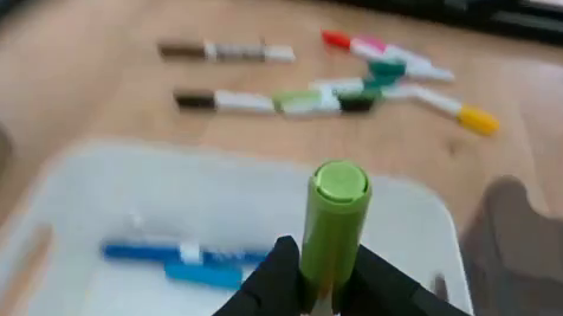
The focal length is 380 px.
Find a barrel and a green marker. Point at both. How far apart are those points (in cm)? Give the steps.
Barrel: pixel (323, 290), depth ≈ 8.5 cm
Green marker: pixel (336, 224), depth ≈ 7.4 cm
Offset across the image ≈ 1.6 cm
Depth offset = 8.5 - 7.4 = 1.1 cm
Straight-line distance = √(offset across the image² + depth offset²) = √(1.6² + 1.1²) = 1.9 cm
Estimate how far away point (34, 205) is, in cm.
17.2
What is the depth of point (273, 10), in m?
0.453
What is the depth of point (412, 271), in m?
0.207
